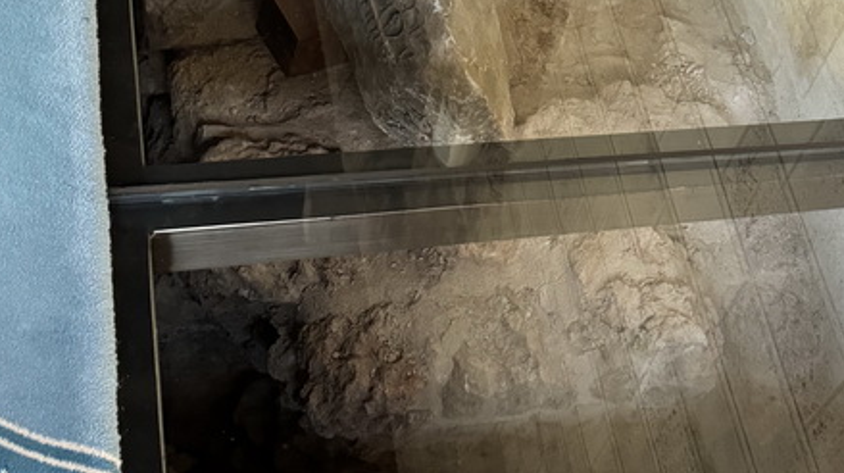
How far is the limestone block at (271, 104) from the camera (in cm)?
118.5
